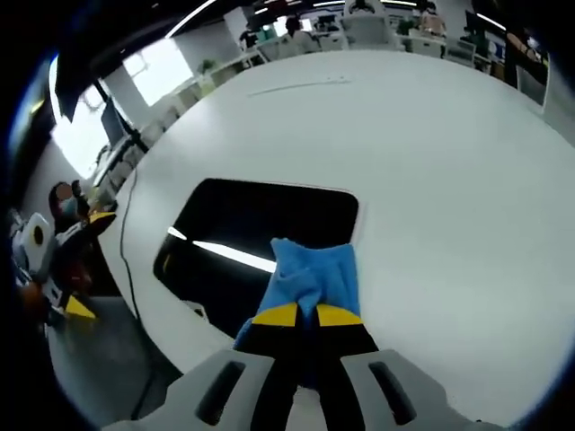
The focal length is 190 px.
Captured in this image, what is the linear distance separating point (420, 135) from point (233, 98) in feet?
1.843

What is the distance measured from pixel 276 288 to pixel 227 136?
0.326m

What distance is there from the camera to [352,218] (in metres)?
0.161

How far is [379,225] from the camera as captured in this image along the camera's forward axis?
0.156 m

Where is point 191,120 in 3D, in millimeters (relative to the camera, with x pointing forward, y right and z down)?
(525, -368, -347)

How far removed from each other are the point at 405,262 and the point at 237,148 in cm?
29.0

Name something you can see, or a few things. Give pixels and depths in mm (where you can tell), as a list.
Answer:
- blue cleaning cloth [314, 277]: 115 mm
- mirror [260, 235]
- white table [431, 162]: 174 mm

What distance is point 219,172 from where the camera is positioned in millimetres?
266

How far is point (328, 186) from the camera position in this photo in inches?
7.64

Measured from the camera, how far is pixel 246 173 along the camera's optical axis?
24.4 cm

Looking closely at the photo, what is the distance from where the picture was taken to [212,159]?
0.299 metres

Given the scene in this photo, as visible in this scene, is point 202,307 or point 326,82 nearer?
point 202,307

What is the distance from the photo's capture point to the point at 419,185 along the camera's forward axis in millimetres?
165

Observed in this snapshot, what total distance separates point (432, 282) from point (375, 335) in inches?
2.41

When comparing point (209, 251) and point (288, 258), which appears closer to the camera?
point (288, 258)

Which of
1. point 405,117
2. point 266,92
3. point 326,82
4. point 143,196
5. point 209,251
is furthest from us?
point 266,92

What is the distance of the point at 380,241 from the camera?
14.9 cm

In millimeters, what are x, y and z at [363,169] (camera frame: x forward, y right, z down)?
(194, 73, -55)
